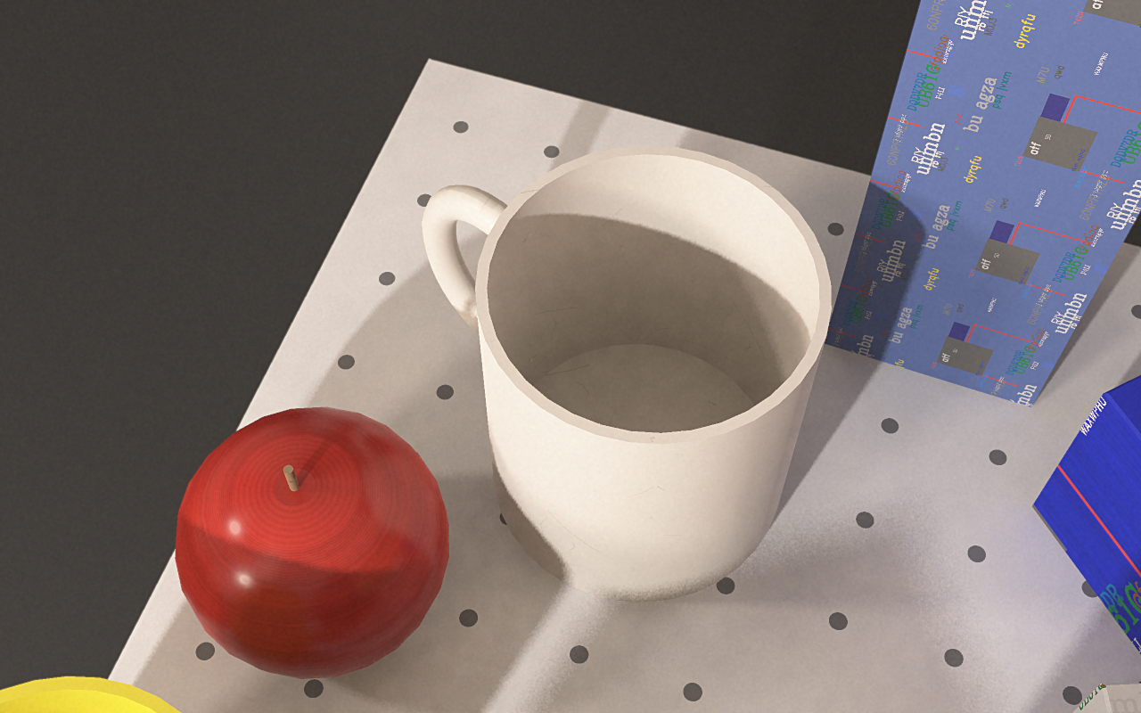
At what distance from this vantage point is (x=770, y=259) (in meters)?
0.410

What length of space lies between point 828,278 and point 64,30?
1.165 m

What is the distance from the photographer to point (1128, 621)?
1.416ft

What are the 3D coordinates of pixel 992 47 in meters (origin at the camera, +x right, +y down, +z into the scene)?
(0.101, -0.074, 0.356)

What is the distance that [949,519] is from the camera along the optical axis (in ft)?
1.495

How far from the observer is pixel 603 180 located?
40.5 centimetres

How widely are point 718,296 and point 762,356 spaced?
23 mm

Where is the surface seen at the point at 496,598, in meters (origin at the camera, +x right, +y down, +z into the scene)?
(-0.022, 0.072, 0.442)

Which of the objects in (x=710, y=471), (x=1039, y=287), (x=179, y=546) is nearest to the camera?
(x=710, y=471)

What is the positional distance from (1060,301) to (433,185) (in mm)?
215

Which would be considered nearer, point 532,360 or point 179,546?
point 179,546

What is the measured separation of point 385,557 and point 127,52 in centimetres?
109.0

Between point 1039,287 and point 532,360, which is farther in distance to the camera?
point 532,360

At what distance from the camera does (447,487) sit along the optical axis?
461 mm

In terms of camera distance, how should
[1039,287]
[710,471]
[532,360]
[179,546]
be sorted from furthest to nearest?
[532,360], [1039,287], [179,546], [710,471]

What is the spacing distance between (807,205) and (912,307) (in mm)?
76

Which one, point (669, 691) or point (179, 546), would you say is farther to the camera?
point (669, 691)

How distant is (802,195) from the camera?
51.8cm

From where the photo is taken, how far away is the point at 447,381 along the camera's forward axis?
18.91 inches

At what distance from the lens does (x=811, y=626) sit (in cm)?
43.8

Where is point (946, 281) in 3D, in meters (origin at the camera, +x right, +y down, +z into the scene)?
(0.110, -0.022, 0.437)

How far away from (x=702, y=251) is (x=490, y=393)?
8.2cm

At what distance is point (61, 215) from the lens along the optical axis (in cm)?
126.8
